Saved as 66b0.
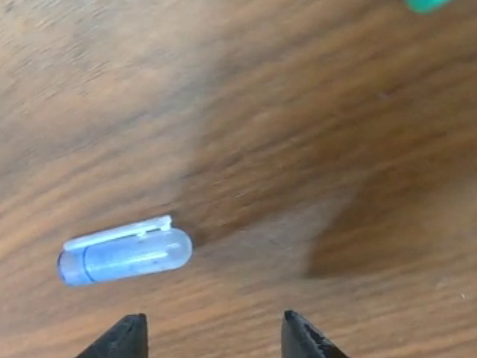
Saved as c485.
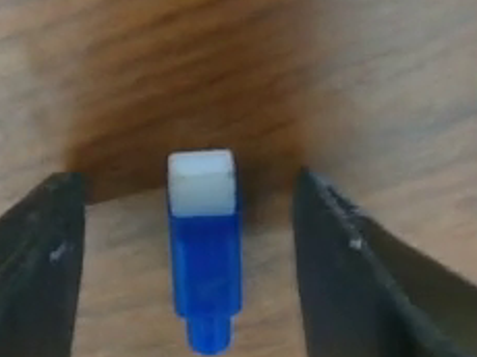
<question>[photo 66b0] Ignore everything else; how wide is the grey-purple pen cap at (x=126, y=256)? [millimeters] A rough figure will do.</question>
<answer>15 mm.</answer>
